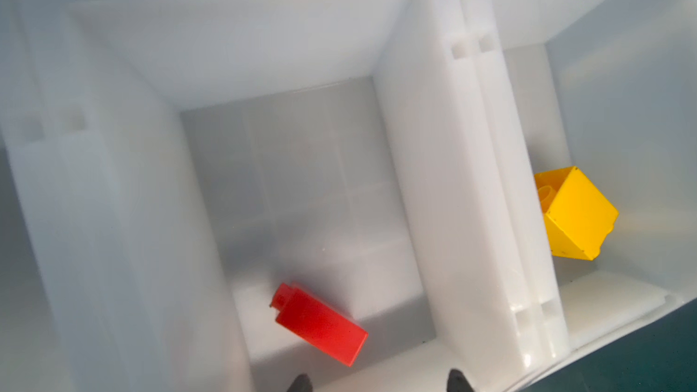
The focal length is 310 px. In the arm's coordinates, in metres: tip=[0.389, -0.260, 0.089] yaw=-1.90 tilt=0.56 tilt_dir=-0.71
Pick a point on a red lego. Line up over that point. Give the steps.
Red lego: pixel (306, 316)
Where the gripper would land: (350, 322)
Offset right in the image ≈ -0.019 m
Offset up in the image ≈ 0.004 m
Image right, in the arm's axes = (cos(yaw), sin(yaw)) = (cos(-1.90), sin(-1.90)) = (-0.323, -0.946)
Image up, in the arm's axes = (-sin(yaw), cos(yaw)) = (0.946, -0.323)
Move = offset right × image right + offset up × image up = -0.019 × (-0.323, -0.946) + 0.004 × (0.946, -0.323) = (0.010, 0.017) m
Goal = tip + move = (0.389, -0.260) + (0.010, 0.017) = (0.399, -0.243) m
Distance to move = √(0.010² + 0.017²) = 0.01972 m
Lined up already (within 0.02 m)? 0.01972 < 0.02, so yes
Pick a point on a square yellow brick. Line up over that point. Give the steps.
Square yellow brick: pixel (580, 214)
Where the gripper would land: (350, 322)
Offset right in the image ≈ 0.123 m
Offset up in the image ≈ 0.044 m
Image right, in the arm's axes = (cos(yaw), sin(yaw)) = (cos(-1.90), sin(-1.90)) = (-0.323, -0.946)
Image up, in the arm's axes = (-sin(yaw), cos(yaw)) = (0.946, -0.323)
Move = offset right × image right + offset up × image up = 0.123 × (-0.323, -0.946) + 0.044 × (0.946, -0.323) = (0.002, -0.131) m
Goal = tip + move = (0.389, -0.260) + (0.002, -0.131) = (0.391, -0.391) m
Distance to move = √(0.002² + (-0.131)²) = 0.131 m
Lined up already (within 0.02 m)? 0.131 ≥ 0.02, so no
